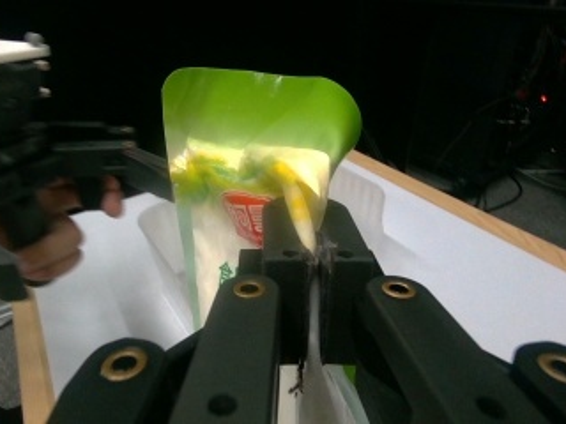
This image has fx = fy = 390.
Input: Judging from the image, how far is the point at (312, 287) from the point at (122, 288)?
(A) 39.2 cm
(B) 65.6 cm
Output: A
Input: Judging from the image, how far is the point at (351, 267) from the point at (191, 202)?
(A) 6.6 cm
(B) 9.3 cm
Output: B
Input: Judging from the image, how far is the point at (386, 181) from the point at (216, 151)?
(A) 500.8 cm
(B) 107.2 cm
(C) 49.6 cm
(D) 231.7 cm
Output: C
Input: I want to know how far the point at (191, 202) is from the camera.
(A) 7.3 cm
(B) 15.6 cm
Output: B
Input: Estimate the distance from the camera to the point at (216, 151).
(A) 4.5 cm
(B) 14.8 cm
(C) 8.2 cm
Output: B
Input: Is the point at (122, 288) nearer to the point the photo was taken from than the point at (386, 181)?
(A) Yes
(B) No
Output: A
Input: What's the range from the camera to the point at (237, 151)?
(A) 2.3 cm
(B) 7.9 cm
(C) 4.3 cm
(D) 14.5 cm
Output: D
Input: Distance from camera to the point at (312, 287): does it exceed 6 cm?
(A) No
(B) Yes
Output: B
